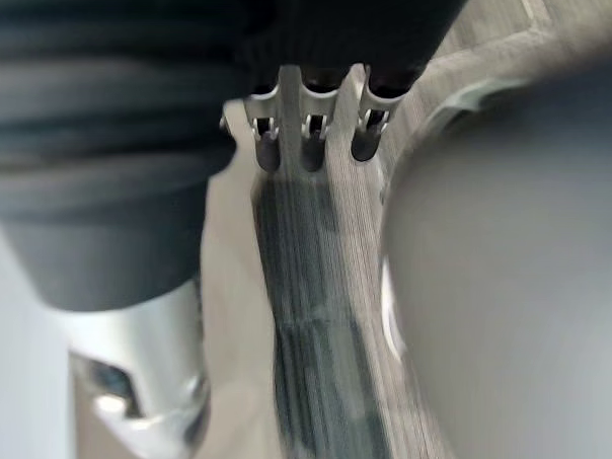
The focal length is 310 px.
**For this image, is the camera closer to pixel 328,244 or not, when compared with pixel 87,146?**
no

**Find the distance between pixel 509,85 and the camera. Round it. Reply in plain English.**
The distance between the lens and pixel 509,85 is 12cm.

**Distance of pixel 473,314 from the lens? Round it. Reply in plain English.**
In this image, the depth of pixel 473,314 is roughly 11cm.

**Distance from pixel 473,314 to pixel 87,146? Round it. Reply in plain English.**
The real-world distance between pixel 87,146 and pixel 473,314 is approximately 12cm.

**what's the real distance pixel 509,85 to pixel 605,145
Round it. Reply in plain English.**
The distance of pixel 509,85 from pixel 605,145 is about 4cm.

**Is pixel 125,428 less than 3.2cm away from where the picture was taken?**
no

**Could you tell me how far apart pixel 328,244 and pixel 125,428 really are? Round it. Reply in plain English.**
Taking depth into account, pixel 328,244 and pixel 125,428 are 51cm apart.

